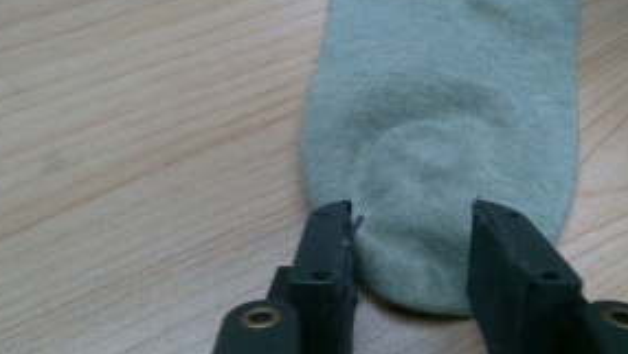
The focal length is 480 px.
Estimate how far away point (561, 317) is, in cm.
7.0
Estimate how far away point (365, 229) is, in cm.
10.5
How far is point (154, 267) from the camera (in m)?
0.114
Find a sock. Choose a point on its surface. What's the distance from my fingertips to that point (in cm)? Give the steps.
Where the fingertips would meet: pixel (403, 247), depth ≈ 11.4 cm
Sock: pixel (442, 122), depth ≈ 13.5 cm
Forward = object depth − fingertip depth = 13.5 − 11.4 = 2.1 cm
Right of the fingertips ≈ 1.3 cm
Down from the fingertips ≈ -3.4 cm
Straight-line distance = √(forward² + right² + down²) = √(2.1² + 1.3² + (-3.4)²) = 4.2 cm
